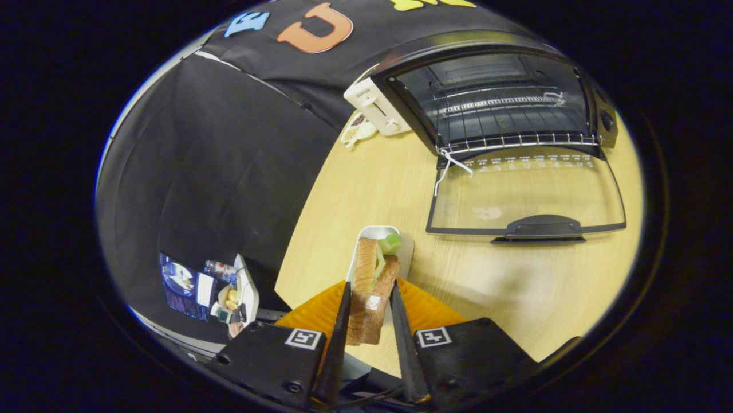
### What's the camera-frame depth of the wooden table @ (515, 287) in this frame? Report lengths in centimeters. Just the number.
13.2

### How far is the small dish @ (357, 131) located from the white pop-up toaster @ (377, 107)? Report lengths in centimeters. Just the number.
20.7

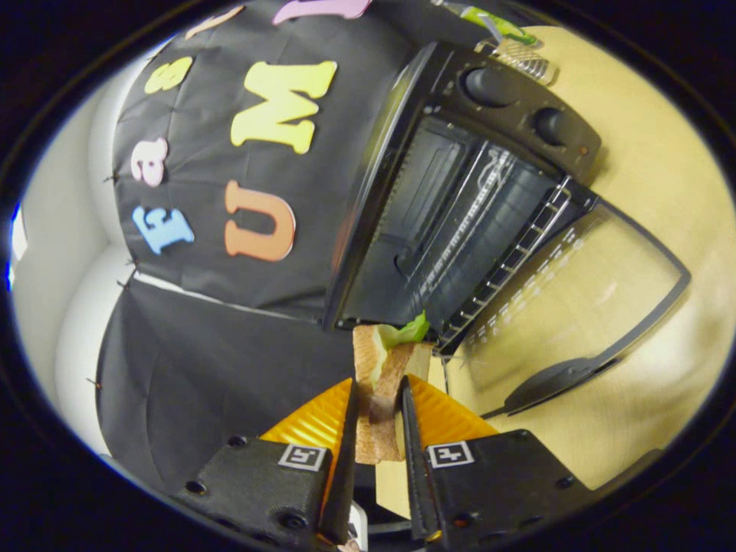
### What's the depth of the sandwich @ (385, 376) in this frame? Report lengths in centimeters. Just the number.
12.5

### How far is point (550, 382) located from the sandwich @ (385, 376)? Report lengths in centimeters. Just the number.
16.4

